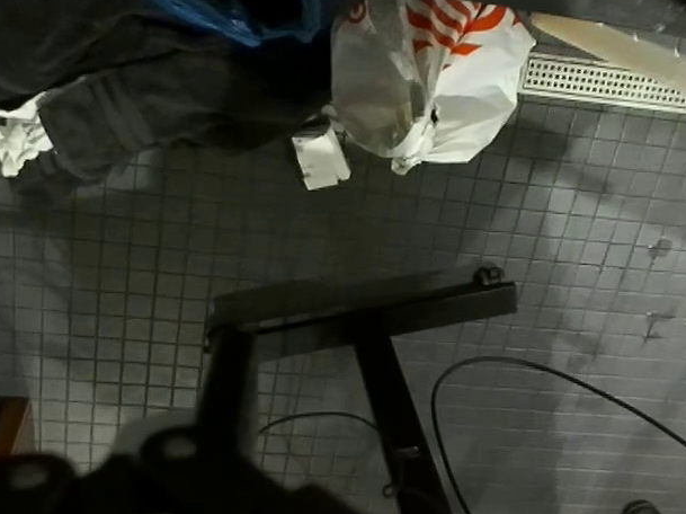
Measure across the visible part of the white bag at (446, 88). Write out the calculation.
Real span ≈ 33.3 cm
Edges: (332, 71), (516, 99)
Span in the image = √((516 - 332)² + (99 - 71)²) = 186 px
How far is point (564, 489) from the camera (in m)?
2.049
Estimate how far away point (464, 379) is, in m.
1.854
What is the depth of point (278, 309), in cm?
167.2
